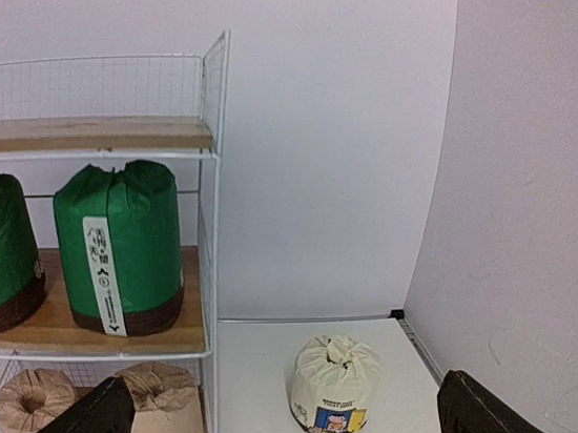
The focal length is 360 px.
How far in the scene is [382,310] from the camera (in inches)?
31.22

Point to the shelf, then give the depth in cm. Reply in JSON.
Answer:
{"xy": [193, 331], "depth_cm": 28.4}

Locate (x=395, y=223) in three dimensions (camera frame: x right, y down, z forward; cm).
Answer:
(21.9, 1.4, 72.1)

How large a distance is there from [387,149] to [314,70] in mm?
202

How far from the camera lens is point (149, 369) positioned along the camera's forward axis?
0.382m

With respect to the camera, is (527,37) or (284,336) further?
(284,336)

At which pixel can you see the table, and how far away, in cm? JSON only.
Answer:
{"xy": [262, 375], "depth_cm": 56.9}

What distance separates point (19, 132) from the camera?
21.0 cm

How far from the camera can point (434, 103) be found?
64.7 centimetres

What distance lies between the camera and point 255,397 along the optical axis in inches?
20.44

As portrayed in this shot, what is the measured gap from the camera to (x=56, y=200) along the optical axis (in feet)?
0.749

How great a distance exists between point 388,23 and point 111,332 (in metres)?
0.641

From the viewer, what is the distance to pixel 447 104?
65.8 cm

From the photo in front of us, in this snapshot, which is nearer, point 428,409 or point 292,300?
point 428,409

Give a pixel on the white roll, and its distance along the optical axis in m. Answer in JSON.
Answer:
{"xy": [335, 386], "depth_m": 0.414}

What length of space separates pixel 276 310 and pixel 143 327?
0.497 m

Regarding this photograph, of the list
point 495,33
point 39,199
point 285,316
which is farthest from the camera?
point 285,316

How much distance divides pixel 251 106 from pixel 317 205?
0.722 feet

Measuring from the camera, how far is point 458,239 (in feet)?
2.074

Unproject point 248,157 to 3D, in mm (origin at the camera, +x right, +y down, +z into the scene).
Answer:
(-71, -104, 625)
